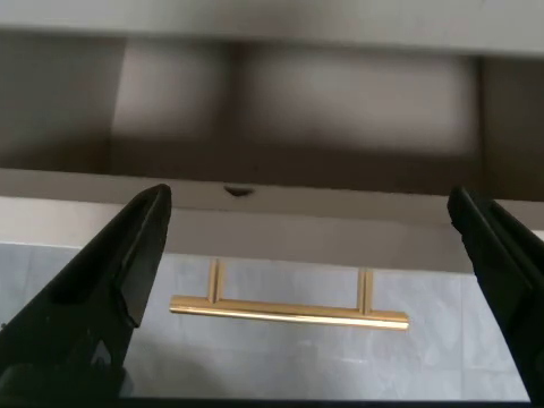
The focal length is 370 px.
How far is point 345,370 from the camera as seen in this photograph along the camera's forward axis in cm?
60.8

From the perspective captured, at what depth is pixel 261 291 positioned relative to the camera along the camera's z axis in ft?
2.101

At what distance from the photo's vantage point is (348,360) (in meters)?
0.610

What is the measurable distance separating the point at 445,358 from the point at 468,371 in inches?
1.62

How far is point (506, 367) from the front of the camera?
0.595m

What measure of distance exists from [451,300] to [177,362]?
1.551 ft

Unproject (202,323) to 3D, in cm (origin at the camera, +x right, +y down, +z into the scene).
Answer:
(-11.8, 20.2, 63.3)

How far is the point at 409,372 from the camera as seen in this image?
0.602m

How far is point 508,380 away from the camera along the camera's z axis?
59.3 cm

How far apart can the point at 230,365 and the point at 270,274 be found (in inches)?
6.39

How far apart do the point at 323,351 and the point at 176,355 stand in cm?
24.6

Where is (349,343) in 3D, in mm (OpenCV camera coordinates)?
(130, 233, 615)

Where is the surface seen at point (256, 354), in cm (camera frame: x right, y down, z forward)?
(-2.5, 25.1, 62.1)

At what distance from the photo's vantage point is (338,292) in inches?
25.14

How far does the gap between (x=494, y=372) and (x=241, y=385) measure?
0.417 metres

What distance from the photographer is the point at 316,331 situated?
621 mm

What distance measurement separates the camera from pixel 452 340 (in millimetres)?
606

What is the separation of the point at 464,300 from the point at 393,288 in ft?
0.393
